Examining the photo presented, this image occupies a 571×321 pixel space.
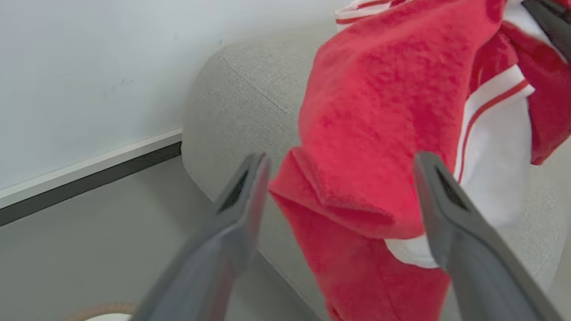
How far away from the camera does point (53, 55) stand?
51.9cm

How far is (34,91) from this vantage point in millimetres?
533

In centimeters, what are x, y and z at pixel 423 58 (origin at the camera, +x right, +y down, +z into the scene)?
(6.1, -4.5, 15.1)

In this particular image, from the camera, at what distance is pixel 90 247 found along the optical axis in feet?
1.824

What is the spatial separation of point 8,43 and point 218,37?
32.3 cm

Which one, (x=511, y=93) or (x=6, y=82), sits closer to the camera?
(x=511, y=93)

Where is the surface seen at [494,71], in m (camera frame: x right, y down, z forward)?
(0.101, -0.043, 0.160)

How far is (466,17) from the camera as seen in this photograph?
0.149 meters

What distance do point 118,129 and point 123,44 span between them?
163 mm

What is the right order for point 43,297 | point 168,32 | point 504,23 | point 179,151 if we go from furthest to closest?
point 179,151, point 168,32, point 43,297, point 504,23

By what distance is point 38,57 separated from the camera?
507 mm

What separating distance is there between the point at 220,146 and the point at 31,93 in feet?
0.877

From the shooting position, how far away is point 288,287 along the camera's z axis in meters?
0.561

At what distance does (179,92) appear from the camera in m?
0.715

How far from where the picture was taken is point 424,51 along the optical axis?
5.94 inches

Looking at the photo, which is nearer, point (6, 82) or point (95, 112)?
point (6, 82)

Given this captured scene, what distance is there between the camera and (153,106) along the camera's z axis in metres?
0.695

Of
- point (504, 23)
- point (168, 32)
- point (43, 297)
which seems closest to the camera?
point (504, 23)

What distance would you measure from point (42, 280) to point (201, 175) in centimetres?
24.5

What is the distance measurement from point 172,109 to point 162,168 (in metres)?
0.122

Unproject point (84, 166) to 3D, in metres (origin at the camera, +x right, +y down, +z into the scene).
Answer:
(-0.344, 0.008, 0.666)

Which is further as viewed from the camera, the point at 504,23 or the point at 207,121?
the point at 207,121

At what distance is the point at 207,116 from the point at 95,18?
8.06 inches
